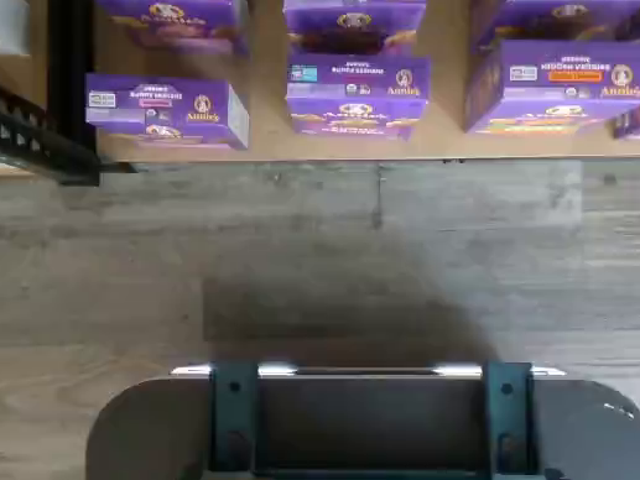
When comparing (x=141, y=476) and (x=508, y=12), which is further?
(x=508, y=12)

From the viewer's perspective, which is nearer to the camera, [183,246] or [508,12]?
[508,12]

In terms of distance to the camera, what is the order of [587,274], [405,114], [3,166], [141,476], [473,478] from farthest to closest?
[587,274] → [3,166] → [405,114] → [141,476] → [473,478]

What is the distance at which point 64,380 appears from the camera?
1.001 metres

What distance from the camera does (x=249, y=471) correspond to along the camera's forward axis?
0.605m

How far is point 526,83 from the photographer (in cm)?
72.0

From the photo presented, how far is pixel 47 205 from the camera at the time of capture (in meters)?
1.009

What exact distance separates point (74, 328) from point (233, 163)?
1.008 ft

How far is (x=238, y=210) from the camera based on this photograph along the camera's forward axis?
39.45 inches

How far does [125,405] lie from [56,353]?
0.385m

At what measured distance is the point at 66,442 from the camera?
99.8 cm

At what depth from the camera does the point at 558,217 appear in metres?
0.990

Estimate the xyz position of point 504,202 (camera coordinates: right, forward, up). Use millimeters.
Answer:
(244, 993, 50)

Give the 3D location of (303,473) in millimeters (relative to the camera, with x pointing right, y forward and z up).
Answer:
(-13, 619, -195)

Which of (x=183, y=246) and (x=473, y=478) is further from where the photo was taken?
(x=183, y=246)

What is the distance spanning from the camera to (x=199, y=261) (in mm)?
1001

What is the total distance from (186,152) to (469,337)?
0.441 metres

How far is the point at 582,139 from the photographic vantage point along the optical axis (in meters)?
0.925

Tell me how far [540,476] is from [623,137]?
0.478 metres

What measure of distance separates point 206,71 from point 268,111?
0.093m

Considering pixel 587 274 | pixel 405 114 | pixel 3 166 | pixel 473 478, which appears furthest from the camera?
pixel 587 274

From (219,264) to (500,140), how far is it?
0.396 metres

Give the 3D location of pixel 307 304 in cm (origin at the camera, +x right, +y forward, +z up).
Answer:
(-1.7, 99.6, -8.7)
